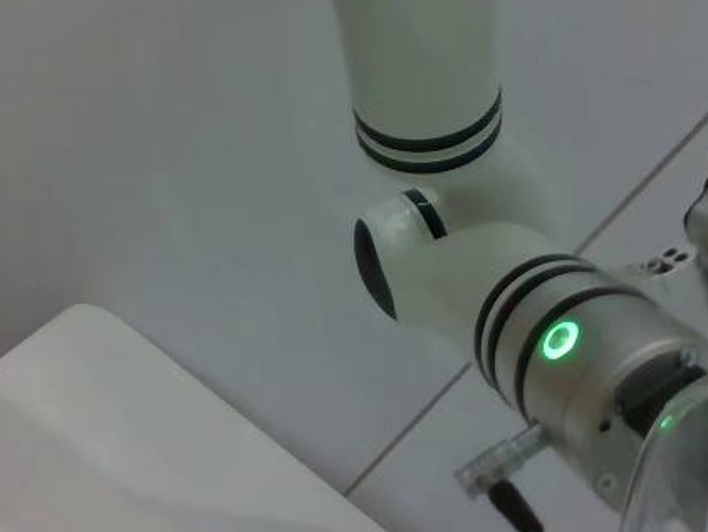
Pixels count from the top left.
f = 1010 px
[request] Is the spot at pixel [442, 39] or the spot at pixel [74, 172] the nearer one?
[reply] The spot at pixel [442, 39] sits closer.
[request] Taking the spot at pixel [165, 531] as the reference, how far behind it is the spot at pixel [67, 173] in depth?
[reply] 11.0 centimeters, approximately.
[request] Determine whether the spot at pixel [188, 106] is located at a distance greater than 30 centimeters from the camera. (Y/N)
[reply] Y
